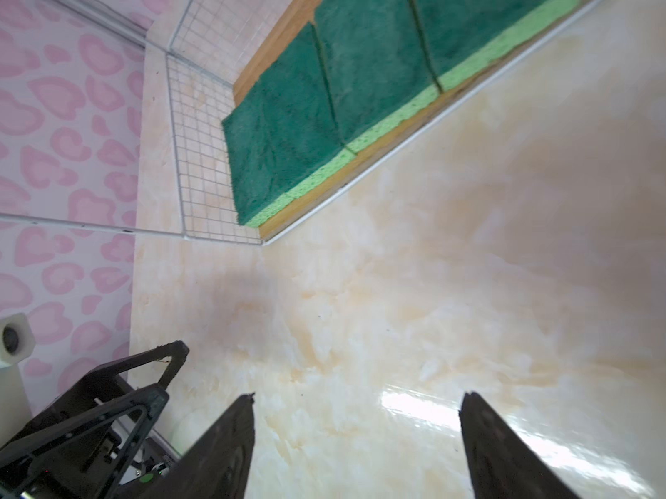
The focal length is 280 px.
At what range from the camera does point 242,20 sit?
1.197 feet

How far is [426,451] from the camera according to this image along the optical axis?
0.594 ft

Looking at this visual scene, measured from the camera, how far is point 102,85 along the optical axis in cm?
63.8

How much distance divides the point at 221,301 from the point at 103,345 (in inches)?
17.90

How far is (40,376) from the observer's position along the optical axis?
22.41 inches

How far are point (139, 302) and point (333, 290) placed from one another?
49.0 cm

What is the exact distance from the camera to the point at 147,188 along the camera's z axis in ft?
1.855

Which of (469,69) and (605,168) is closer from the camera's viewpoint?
(605,168)

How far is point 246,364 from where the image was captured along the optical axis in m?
0.323

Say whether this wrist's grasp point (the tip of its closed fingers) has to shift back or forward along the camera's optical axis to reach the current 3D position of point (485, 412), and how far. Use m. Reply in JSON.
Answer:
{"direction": "back", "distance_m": 0.017}

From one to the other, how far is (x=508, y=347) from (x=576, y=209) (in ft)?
0.257

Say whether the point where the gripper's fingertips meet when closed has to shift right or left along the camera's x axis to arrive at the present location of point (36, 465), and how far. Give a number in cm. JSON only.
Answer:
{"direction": "left", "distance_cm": 17.2}

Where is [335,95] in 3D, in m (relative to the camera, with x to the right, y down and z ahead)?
(0.003, -0.105, 0.206)

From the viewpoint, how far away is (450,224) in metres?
0.178

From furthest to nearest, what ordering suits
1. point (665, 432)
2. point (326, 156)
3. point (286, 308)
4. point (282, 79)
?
1. point (286, 308)
2. point (282, 79)
3. point (326, 156)
4. point (665, 432)

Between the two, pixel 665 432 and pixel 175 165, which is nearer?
pixel 665 432

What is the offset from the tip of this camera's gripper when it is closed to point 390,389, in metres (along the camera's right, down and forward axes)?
(0.036, 0.045, 0.108)

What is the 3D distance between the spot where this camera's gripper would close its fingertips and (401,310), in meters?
0.113

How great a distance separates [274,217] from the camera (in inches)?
11.02

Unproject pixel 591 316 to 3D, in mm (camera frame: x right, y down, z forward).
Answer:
(130, 31, 129)

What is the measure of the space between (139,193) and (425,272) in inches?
24.22

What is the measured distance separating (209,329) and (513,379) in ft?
1.155

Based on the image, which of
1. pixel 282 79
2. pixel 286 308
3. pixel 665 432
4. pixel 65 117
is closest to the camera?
pixel 665 432

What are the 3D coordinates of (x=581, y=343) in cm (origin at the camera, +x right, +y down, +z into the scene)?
(12.6, 4.5, 13.1)

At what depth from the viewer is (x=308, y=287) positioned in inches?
10.38

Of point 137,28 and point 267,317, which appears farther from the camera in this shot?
point 137,28

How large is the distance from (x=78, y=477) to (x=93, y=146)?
649 millimetres
